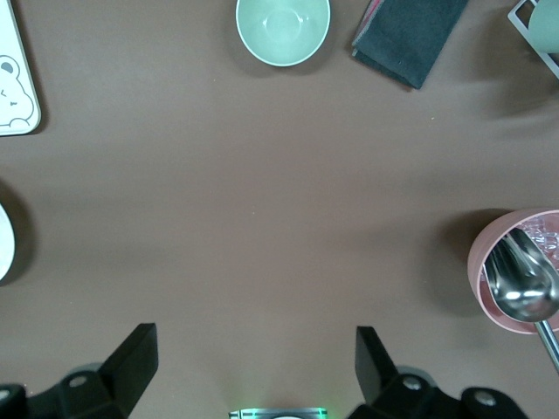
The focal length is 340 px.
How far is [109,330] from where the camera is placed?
61.1 cm

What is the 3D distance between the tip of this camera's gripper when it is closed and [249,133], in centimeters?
39.3

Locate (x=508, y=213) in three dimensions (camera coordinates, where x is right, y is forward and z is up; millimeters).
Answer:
(348, 514, -4)

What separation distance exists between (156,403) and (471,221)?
26.35 inches

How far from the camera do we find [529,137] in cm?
50.9

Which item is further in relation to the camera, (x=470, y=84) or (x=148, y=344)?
(x=470, y=84)

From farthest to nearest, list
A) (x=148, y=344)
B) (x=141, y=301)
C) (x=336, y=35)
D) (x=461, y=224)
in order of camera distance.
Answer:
(x=141, y=301)
(x=461, y=224)
(x=336, y=35)
(x=148, y=344)

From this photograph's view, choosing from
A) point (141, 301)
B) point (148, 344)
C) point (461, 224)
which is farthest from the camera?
point (141, 301)

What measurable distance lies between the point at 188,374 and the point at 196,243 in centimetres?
27.0

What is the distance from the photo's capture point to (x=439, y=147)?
515 mm

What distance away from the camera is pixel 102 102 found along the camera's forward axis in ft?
1.648

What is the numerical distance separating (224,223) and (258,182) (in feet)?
0.291

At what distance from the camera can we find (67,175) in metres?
0.534

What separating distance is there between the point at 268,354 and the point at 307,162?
1.180 ft

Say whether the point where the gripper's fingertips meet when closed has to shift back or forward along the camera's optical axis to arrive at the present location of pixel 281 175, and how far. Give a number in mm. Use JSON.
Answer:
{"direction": "forward", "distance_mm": 366}

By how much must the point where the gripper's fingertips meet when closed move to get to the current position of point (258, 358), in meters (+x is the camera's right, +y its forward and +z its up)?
(-0.033, 0.460, -0.213)

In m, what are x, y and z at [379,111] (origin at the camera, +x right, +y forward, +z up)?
(0.145, 0.501, 0.148)

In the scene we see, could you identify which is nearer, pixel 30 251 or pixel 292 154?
pixel 292 154

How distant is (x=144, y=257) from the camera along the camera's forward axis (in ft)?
1.873

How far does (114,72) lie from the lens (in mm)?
490

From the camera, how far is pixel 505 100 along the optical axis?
1.624 feet

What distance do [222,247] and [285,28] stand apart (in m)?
0.344

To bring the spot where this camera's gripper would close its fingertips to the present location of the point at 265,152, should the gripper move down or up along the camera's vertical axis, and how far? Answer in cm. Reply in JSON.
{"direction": "up", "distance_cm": 15.0}

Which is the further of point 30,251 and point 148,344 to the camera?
point 30,251

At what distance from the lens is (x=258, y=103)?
0.500 metres

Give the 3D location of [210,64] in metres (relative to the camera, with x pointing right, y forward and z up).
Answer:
(-0.104, 0.486, 0.212)

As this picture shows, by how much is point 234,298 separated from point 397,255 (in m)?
0.288
